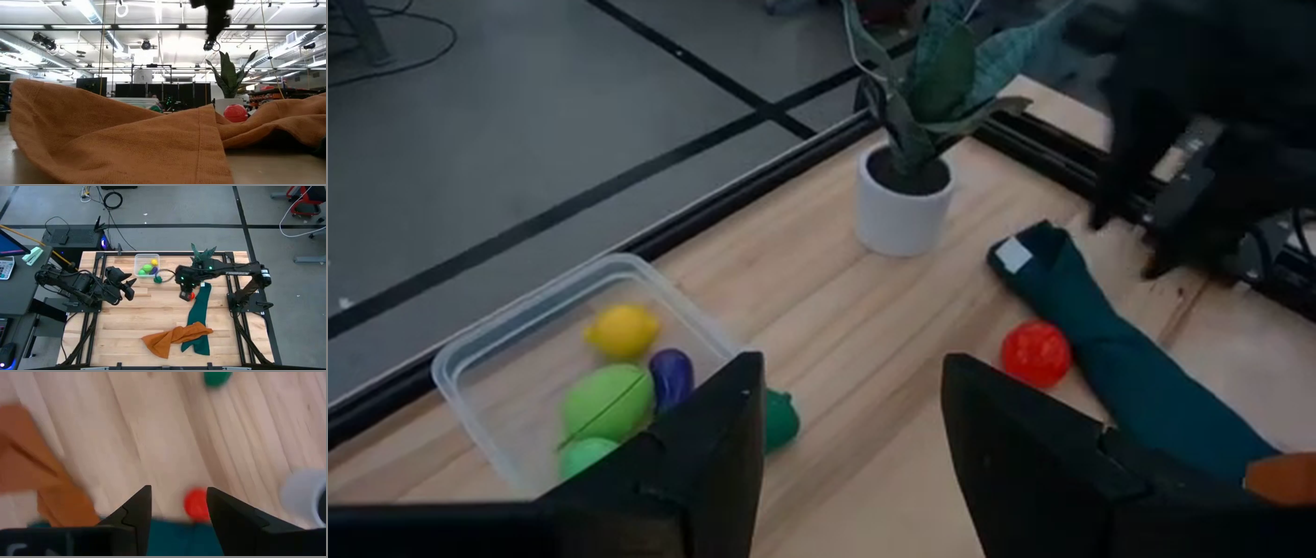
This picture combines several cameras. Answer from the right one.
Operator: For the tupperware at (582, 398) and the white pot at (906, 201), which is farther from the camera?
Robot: the white pot
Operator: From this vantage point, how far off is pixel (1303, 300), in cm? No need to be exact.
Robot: approx. 61 centimeters
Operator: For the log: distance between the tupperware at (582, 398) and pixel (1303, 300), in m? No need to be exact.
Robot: approx. 0.67 meters
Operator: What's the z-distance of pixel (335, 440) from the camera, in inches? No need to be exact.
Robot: approx. 17 inches
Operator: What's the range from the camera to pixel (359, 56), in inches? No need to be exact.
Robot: approx. 92 inches
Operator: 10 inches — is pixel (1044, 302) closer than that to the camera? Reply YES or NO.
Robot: NO
